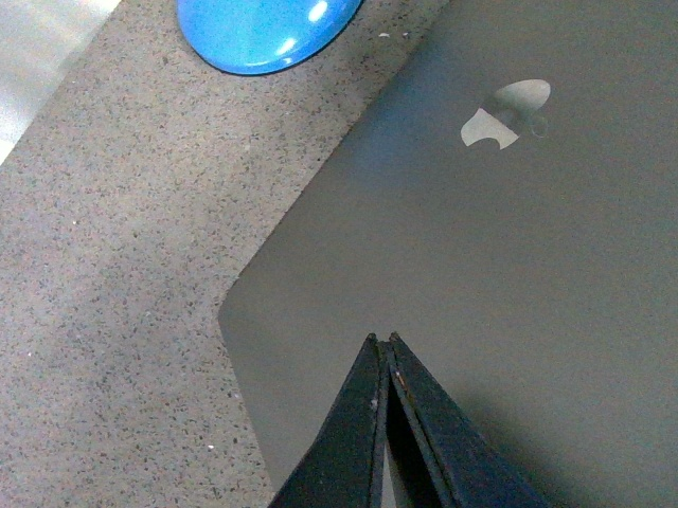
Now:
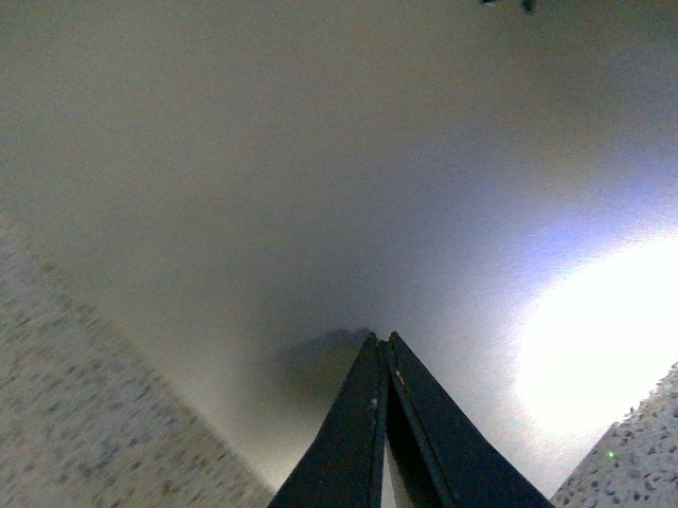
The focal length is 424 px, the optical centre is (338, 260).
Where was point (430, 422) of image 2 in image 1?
on the gripper
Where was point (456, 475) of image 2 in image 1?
on the gripper
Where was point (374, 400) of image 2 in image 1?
on the gripper
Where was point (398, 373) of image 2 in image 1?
on the gripper
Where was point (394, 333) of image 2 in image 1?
on the gripper
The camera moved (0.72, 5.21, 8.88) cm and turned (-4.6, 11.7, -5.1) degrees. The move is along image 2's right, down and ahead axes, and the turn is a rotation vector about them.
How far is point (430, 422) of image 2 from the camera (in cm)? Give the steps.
Same point in image 1: it moves with the camera, so can't triangulate
Depth by eye ≈ 7.0 cm
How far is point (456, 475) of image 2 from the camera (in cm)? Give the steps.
Same point in image 1: it moves with the camera, so can't triangulate
Depth by eye ≈ 6.0 cm
